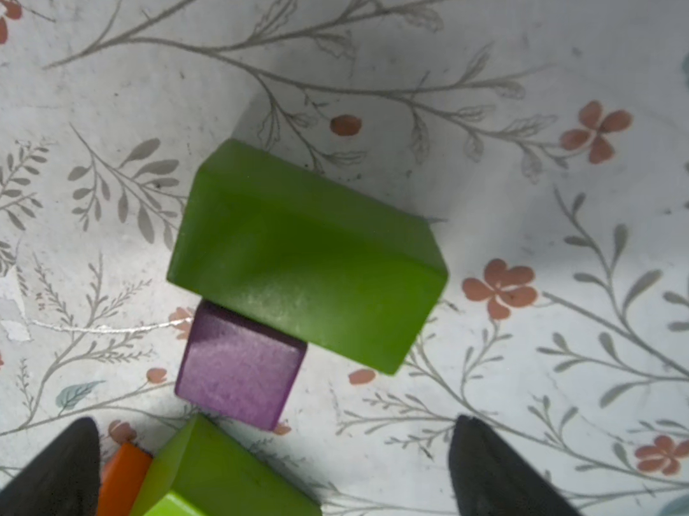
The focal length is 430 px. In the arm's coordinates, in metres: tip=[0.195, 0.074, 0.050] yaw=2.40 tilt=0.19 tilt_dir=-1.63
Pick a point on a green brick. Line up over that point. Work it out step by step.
Green brick: pixel (305, 256)
Spot straight below the gripper: (293, 389)
Gap right in the image ≈ 0.002 m
Gap up in the image ≈ 0.036 m
Image right, in the arm's axes = (cos(yaw), sin(yaw)) = (cos(2.40), sin(2.40)) = (-0.737, 0.675)
Image up, in the arm's axes = (-sin(yaw), cos(yaw)) = (-0.675, -0.737)
Move = gap right × image right + gap up × image up = 0.002 × (-0.737, 0.675) + 0.036 × (-0.675, -0.737) = (-0.026, -0.025) m
Goal = tip + move = (0.195, 0.074) + (-0.026, -0.025) = (0.169, 0.049) m
Length of the move = √((-0.026)² + (-0.025)²) = 0.036 m
Lined up before moving (within 0.02 m)? 0.036 ≥ 0.02, so no
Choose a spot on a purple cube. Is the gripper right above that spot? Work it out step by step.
Purple cube: pixel (235, 384)
Spot straight below the gripper: (293, 389)
Gap right in the image ≈ -0.015 m
Gap up in the image ≈ 0.000 m
Image right, in the arm's axes = (cos(yaw), sin(yaw)) = (cos(2.40), sin(2.40)) = (-0.737, 0.675)
Image up, in the arm's axes = (-sin(yaw), cos(yaw)) = (-0.675, -0.737)
Move = gap right × image right + gap up × image up = -0.015 × (-0.737, 0.675) + 0.000 × (-0.675, -0.737) = (0.011, -0.010) m
Goal = tip + move = (0.195, 0.074) + (0.011, -0.010) = (0.206, 0.064) m
Length of the move = √(0.011² + (-0.010)²) = 0.015 m
Lined up (within 0.02 m)? 0.015 < 0.02, so yes
